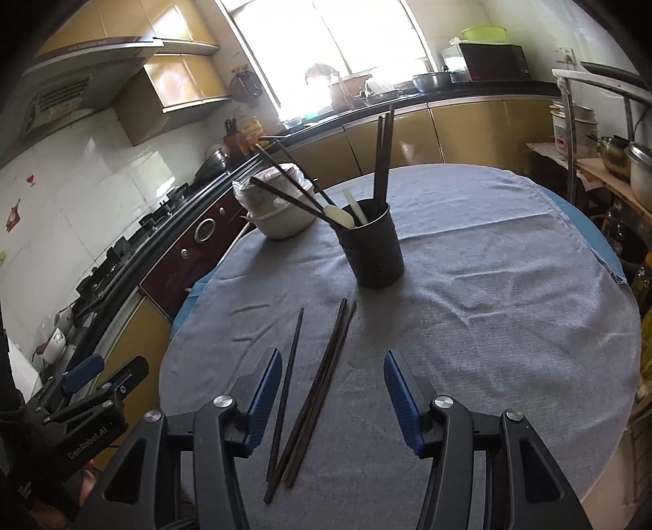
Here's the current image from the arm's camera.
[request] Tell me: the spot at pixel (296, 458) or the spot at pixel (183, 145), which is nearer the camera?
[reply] spot at pixel (296, 458)
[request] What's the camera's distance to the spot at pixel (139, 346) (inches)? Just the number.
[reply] 16.9
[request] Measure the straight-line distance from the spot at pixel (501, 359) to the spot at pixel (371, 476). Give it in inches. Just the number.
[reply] 6.6
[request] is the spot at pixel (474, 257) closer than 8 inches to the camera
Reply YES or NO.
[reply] NO
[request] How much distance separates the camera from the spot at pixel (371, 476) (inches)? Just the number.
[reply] 6.9
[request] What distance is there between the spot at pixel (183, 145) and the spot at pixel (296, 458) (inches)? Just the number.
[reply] 70.5
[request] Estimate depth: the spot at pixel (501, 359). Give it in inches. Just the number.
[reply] 7.9
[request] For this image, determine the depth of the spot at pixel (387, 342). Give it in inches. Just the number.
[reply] 10.9
